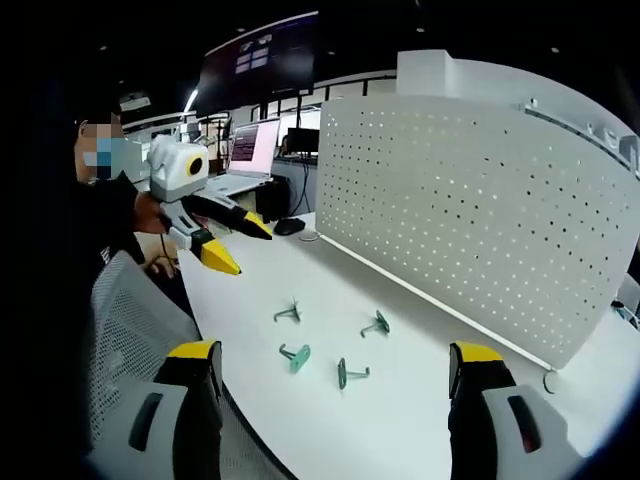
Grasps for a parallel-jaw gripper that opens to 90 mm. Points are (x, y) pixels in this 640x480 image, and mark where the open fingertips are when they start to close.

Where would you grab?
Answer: [[330, 375], [353, 374]]

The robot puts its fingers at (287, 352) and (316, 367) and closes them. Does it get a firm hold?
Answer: Yes

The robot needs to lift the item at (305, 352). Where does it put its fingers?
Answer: [[291, 354], [311, 365]]

